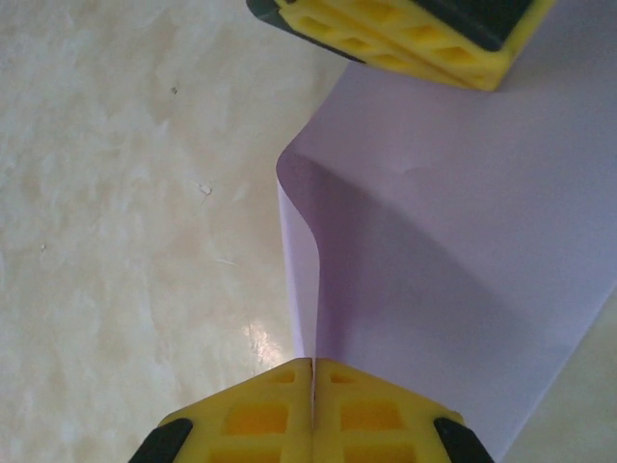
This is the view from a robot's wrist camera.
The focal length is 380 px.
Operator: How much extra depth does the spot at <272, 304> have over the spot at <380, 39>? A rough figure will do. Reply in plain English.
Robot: The spot at <272, 304> sits deeper in the scene than the spot at <380, 39>, by 40 mm.
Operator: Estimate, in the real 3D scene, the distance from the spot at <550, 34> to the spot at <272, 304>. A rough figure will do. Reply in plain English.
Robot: The direct distance between the spot at <550, 34> and the spot at <272, 304> works out to 114 mm.
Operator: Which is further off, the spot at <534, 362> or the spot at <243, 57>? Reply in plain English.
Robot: Of the two, the spot at <534, 362> and the spot at <243, 57>, the farther is the spot at <243, 57>.
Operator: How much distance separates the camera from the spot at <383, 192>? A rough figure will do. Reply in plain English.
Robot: Relative to the camera, the spot at <383, 192> sits at a depth of 116 mm.
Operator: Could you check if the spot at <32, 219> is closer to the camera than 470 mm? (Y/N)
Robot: Y.
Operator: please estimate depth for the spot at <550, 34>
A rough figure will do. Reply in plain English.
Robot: From where the picture was taken, the spot at <550, 34> is about 104 mm away.
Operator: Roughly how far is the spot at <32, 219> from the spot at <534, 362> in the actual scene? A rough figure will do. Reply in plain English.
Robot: From the spot at <32, 219> to the spot at <534, 362> it is 238 mm.
